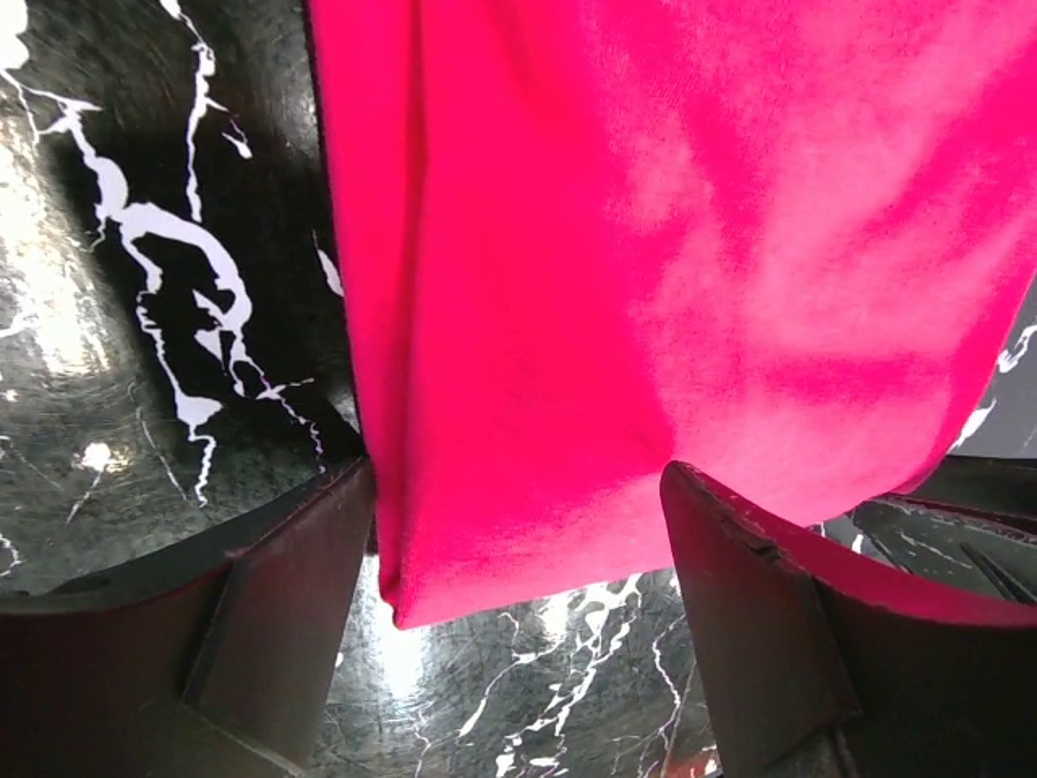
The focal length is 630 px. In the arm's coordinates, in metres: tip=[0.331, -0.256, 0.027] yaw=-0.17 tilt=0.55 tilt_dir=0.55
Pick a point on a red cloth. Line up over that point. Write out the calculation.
Red cloth: at (718, 235)
Where the gripper would land: (512, 476)
Gap right in the image: about 0.049 m
Gap up in the image: about 0.053 m
Image right, in the arm's axes = (cos(yaw), sin(yaw)) = (cos(-0.17), sin(-0.17)) = (0.986, -0.169)
Image up, in the arm's axes = (-sin(yaw), cos(yaw)) = (0.169, 0.986)
Move = gap right * image right + gap up * image up = 0.049 * (0.986, -0.169) + 0.053 * (0.169, 0.986) = (0.057, 0.044) m
Goal = tip + move = (0.331, -0.256) + (0.057, 0.044) = (0.388, -0.212) m
Distance to move = sqrt(0.057^2 + 0.044^2) = 0.072 m
Lined up before the move (within 0.02 m)? 0.072 >= 0.02, so no
